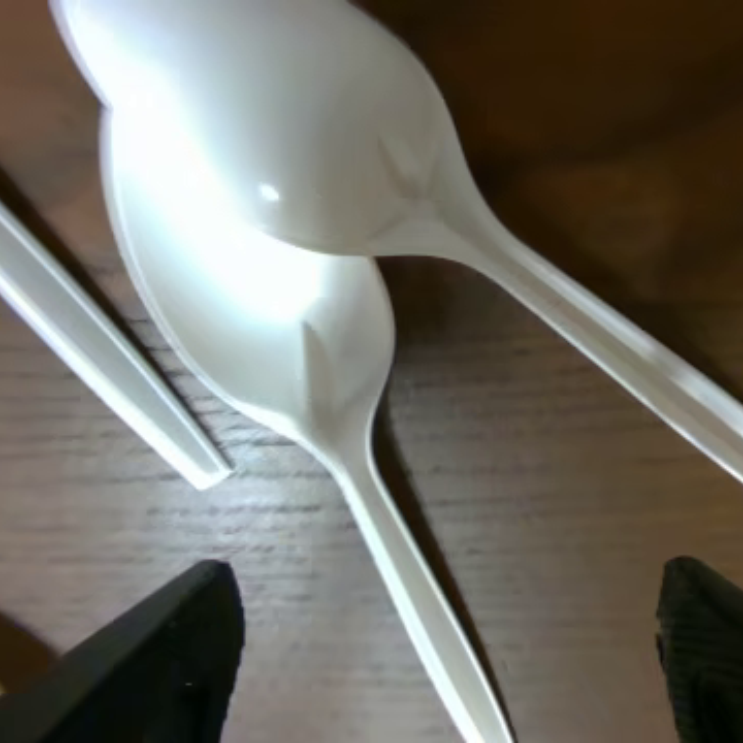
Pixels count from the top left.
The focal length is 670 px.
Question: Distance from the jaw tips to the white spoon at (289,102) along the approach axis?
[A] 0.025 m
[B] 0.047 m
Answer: [A] 0.025 m

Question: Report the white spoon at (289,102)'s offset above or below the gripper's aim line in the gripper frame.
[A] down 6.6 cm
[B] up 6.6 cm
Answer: [B] up 6.6 cm

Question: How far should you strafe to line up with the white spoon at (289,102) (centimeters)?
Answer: Left 2.0 cm

